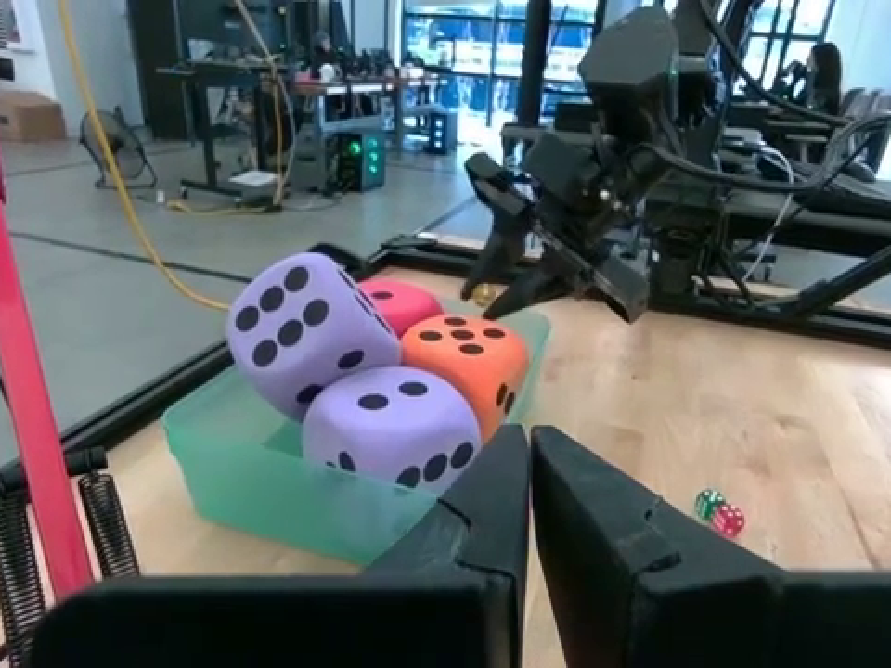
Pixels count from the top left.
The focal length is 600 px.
(1) Suppose the purple die at pixel x=388, y=427 is moved to where the small green die at pixel x=711, y=500 now sits. Which way does it go in the image, right or left?
Solution: right
(2) A pointer held at the purple die at pixel x=388, y=427 should indicate the small green die at pixel x=711, y=500. Which way in the image does it aim horizontally, left or right?
Solution: right
(3) If x were measured leftward from the right edge, which of the big dice at pixel x=310, y=334 and the image centre would have the higher x, the centre or the object?
Solution: the object
(4) Which of the small green die at pixel x=711, y=500 or the big dice at pixel x=310, y=334 sits with a smaller gap to the image's lower border?
Solution: the small green die
